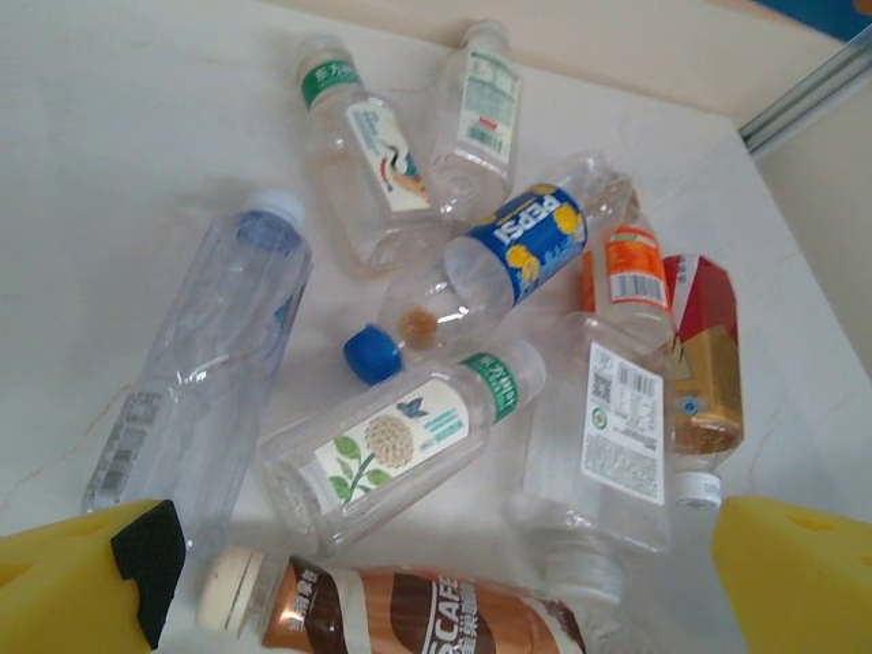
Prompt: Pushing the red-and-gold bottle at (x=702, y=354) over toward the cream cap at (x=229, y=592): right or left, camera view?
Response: left

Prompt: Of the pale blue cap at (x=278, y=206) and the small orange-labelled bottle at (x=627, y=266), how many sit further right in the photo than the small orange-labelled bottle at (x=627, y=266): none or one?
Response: none

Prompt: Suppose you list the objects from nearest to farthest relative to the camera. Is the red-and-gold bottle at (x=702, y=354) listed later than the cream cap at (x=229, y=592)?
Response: yes

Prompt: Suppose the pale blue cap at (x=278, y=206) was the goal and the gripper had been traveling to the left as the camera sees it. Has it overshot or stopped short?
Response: stopped short

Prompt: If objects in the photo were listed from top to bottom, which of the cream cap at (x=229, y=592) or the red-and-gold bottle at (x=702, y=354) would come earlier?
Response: the red-and-gold bottle

